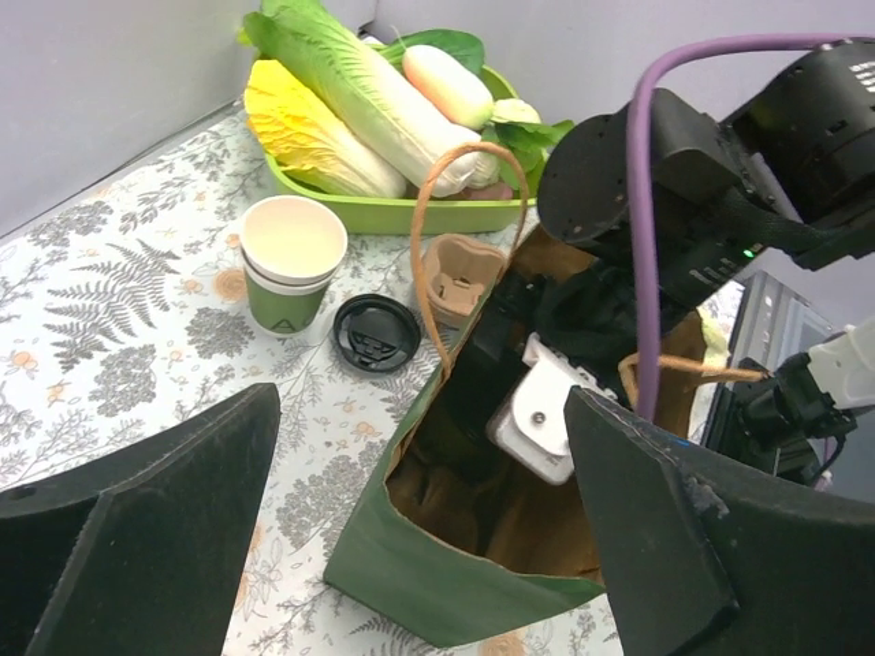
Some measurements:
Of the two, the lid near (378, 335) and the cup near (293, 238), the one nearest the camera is the cup.
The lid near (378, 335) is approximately 90 millimeters in width.
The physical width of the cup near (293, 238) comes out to 77 millimeters.
